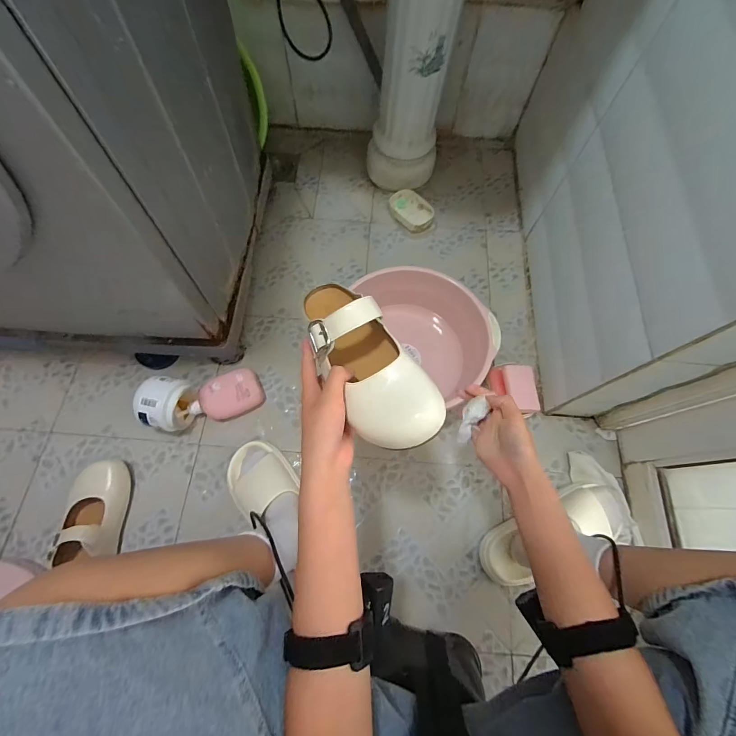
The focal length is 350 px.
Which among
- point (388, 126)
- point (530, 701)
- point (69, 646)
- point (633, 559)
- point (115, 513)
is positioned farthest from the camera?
point (388, 126)

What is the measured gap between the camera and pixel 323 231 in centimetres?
93.1

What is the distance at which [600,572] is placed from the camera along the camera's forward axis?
17.96 inches

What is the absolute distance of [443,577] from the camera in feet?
2.082

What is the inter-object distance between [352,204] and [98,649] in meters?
0.984

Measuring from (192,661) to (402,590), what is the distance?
449 mm

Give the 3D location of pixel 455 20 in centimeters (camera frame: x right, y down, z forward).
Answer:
(16.0, -63.8, 64.3)

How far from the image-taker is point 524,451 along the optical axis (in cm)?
40.6

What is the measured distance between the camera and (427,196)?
0.955 metres

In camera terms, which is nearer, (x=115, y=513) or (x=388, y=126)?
(x=115, y=513)

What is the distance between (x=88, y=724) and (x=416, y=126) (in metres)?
1.020

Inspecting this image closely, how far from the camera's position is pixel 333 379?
0.348 m

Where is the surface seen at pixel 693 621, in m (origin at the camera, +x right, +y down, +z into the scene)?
(0.296, 0.230, 0.318)

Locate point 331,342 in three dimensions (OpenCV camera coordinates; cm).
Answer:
(-3.8, -2.6, 36.1)

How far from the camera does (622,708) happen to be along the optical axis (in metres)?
0.289

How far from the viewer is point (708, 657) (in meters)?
0.288

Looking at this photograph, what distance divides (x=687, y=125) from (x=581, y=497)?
586 millimetres

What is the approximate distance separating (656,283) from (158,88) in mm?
684

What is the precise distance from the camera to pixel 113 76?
1.147 feet

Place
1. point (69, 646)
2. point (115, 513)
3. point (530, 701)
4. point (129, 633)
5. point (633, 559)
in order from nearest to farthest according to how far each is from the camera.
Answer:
point (69, 646), point (129, 633), point (530, 701), point (633, 559), point (115, 513)

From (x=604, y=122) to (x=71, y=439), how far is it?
117.1 cm

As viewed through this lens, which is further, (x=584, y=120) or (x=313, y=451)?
(x=584, y=120)

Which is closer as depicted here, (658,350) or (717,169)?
(717,169)
